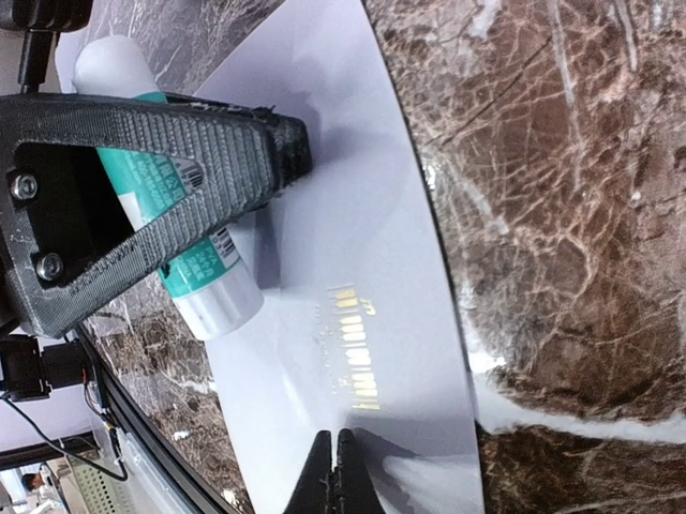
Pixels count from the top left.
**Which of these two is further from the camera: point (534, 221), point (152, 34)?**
point (152, 34)

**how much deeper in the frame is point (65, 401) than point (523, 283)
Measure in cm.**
51.4 cm

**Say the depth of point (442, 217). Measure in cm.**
7.4 cm

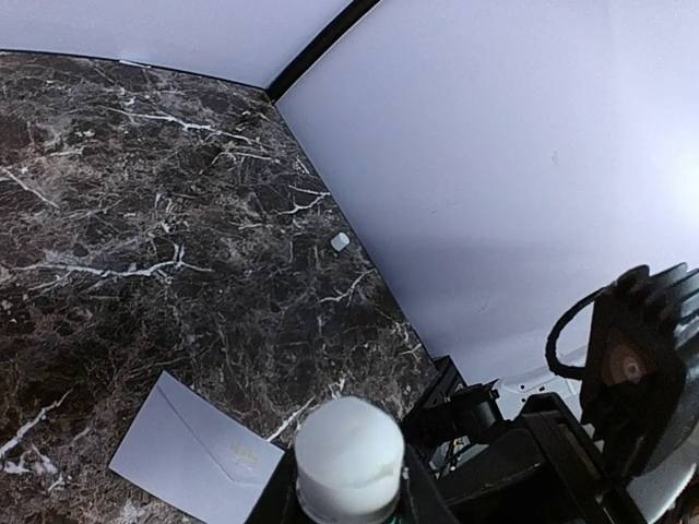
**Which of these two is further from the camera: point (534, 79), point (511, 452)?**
point (534, 79)

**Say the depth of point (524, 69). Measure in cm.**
56.6 cm

